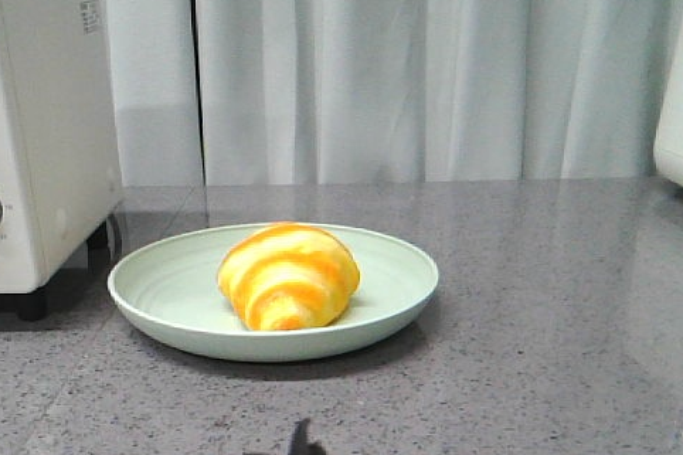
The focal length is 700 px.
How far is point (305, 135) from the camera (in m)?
0.73
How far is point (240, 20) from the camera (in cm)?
68.2
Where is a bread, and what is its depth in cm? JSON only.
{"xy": [291, 277], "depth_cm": 37.8}
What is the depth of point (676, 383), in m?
0.34
